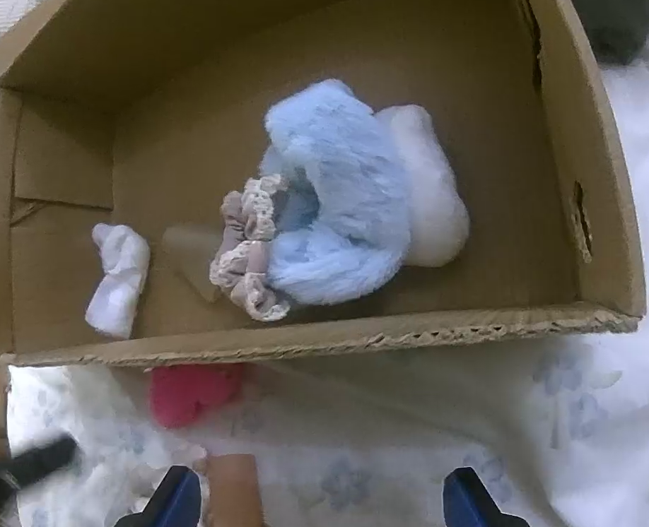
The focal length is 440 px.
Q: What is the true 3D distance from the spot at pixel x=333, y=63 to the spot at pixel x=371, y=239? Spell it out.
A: eleven centimetres
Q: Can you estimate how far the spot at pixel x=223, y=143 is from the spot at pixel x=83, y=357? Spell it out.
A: fifteen centimetres
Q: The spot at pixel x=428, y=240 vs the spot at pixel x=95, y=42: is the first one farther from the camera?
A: no
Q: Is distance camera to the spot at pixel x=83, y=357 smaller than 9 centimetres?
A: no
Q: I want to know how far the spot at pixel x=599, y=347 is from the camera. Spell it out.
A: twelve centimetres
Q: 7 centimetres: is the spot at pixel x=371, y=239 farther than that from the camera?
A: yes
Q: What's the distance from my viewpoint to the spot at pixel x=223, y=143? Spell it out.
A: twenty-four centimetres
